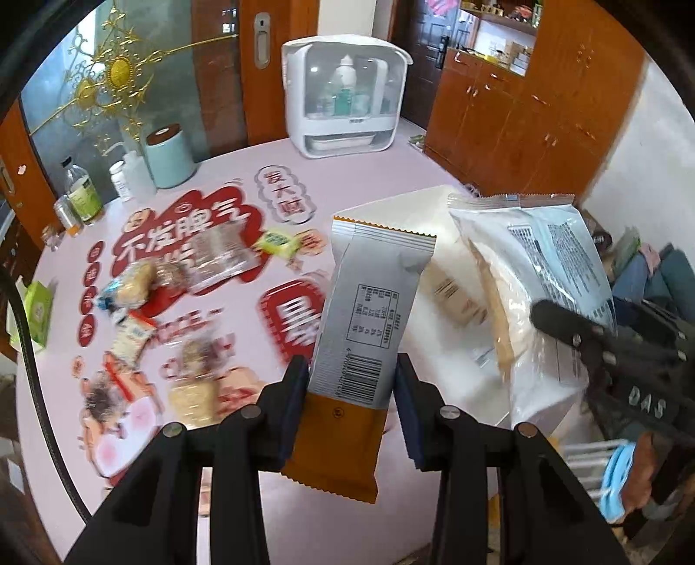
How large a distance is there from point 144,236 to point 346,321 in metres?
0.506

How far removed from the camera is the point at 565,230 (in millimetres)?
121

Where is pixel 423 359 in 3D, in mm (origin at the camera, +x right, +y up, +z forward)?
(99, -83, 323)

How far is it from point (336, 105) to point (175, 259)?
17.81 inches

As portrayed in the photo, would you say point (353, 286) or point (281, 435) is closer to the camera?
point (281, 435)

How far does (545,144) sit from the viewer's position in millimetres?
1089

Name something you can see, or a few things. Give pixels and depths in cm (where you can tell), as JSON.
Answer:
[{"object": "clear door", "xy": [345, 100]}, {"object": "teal canister", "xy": [170, 157], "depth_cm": 42.6}, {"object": "green tissue box", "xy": [39, 309]}, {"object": "white box", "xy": [439, 304], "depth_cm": 36.3}, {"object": "yellow packet", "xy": [278, 244], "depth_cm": 38.9}]

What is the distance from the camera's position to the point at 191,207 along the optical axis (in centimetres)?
45.0

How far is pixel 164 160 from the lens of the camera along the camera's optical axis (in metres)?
0.424

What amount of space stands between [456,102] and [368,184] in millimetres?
1739

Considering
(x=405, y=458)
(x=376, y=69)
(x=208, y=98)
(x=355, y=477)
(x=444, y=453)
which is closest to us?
(x=444, y=453)

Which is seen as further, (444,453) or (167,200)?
(167,200)

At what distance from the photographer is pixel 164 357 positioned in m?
0.291

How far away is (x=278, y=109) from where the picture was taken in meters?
0.556

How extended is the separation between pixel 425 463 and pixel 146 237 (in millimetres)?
550

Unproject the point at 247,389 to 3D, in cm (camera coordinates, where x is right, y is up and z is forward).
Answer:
(-11.6, -11.2, 28.6)

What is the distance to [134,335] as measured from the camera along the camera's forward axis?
0.936 ft

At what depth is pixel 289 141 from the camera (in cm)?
60.8
